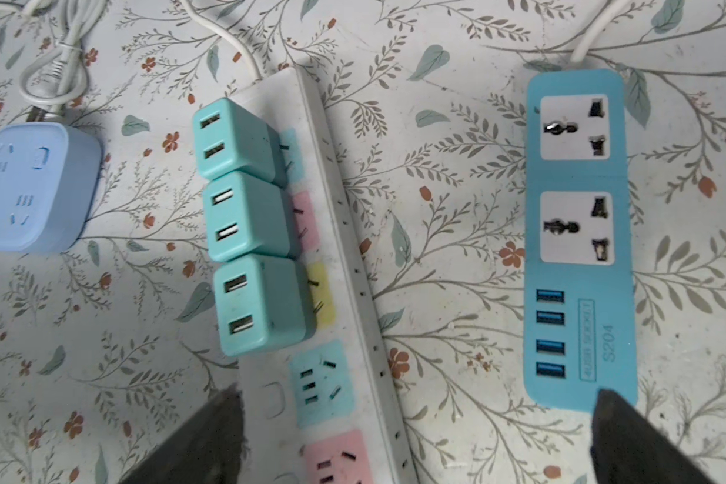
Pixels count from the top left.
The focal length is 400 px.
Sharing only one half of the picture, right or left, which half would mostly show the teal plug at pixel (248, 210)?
Left.

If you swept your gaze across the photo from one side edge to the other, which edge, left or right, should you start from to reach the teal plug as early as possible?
Left.

